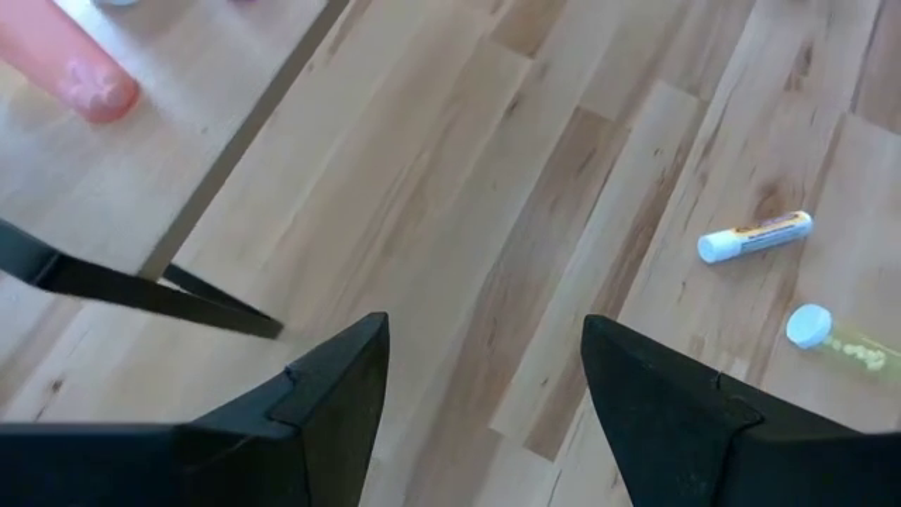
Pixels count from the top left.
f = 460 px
Q1. Turned a quarter turn clockwise, would the white bottle at <736, 241> sit above the pink bottle at <48, 48> in the picture?
A1. no

Q2. Seen from the camera, does reaching the pink bottle at <48, 48> from its right put the hand between the white bottle at <736, 241> and the pink bottle at <48, 48>?
A2. yes

Q3. First claim: the white bottle at <736, 241> is closer to the camera than the pink bottle at <48, 48>. Second claim: the pink bottle at <48, 48> is closer to the camera than the white bottle at <736, 241>. Which should be rejected, the first claim or the second claim?
A3. the first claim

